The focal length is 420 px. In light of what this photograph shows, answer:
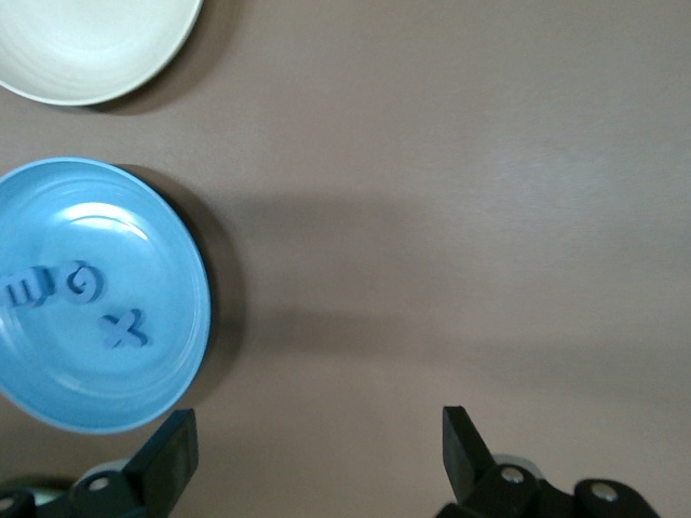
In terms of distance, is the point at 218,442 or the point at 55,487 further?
the point at 55,487

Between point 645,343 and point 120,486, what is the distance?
0.991 ft

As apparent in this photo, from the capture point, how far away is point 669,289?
26.4 cm

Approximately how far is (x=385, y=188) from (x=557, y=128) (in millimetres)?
113

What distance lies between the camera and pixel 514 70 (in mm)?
259

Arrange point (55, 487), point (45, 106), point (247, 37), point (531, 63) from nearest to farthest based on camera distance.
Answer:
point (531, 63), point (247, 37), point (45, 106), point (55, 487)

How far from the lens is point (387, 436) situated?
0.999ft

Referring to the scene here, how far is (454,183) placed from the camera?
10.76 inches

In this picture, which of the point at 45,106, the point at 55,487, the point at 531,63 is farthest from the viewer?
the point at 55,487

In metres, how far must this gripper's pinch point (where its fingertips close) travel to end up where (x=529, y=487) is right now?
0.085

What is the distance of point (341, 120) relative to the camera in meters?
0.278

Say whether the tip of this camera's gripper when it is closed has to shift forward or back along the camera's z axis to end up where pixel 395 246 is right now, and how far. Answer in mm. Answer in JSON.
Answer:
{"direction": "forward", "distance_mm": 121}

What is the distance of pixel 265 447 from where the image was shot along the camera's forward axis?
0.320 metres

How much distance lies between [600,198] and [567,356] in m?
0.106

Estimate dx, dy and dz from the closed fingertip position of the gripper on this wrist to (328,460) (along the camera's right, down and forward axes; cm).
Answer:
(-0.4, 9.1, 15.0)

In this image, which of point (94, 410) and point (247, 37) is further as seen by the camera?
point (94, 410)

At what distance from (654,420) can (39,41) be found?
1.640 ft

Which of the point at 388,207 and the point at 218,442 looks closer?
the point at 388,207

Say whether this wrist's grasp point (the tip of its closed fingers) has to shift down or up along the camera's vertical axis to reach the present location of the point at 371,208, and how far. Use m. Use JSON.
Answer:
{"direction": "up", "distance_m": 0.095}

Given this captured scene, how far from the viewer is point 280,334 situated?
0.305 meters

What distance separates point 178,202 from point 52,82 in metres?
0.119

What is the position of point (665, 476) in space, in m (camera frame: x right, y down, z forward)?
(0.215, 0.146, 0.281)

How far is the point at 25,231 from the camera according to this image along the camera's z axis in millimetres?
312

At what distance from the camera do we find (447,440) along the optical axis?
14.1 centimetres

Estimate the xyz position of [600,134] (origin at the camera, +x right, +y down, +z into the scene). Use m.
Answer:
(0.157, -0.079, 0.257)

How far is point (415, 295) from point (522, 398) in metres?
0.103

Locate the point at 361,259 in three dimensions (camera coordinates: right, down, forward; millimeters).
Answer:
(9, -1, 289)
